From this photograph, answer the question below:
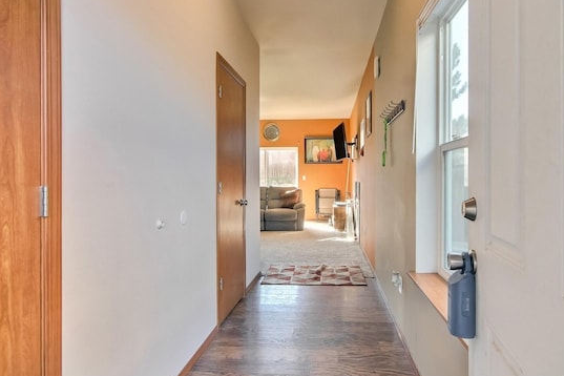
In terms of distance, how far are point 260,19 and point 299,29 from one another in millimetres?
449

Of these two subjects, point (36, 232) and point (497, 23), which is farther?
point (36, 232)

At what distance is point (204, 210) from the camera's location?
2226 mm

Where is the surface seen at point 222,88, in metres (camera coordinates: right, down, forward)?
(-0.46, -0.77, 2.58)

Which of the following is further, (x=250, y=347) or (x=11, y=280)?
(x=250, y=347)

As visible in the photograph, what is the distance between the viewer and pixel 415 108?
5.78 feet

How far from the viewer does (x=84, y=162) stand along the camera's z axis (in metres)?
1.14

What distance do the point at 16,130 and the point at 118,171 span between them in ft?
1.31

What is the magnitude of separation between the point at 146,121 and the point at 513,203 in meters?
1.45

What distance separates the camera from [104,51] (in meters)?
1.22

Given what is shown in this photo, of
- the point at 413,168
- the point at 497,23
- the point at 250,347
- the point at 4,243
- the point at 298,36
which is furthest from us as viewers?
the point at 298,36

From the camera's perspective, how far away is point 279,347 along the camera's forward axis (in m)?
2.22

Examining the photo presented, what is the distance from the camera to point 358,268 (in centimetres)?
414

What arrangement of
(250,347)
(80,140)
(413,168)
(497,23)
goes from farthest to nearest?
1. (250,347)
2. (413,168)
3. (80,140)
4. (497,23)

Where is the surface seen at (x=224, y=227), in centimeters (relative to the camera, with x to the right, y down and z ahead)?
(-44, 31, 263)

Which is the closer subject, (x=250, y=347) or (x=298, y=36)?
(x=250, y=347)

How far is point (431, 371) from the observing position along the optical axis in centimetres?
160

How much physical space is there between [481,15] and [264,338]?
2252 millimetres

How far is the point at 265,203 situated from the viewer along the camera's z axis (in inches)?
306

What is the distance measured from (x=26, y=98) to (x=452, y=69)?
1.73 meters

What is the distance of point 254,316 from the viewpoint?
273 centimetres

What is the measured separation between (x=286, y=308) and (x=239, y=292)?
458 millimetres

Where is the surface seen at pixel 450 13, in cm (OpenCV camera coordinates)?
(82, -85, 154)
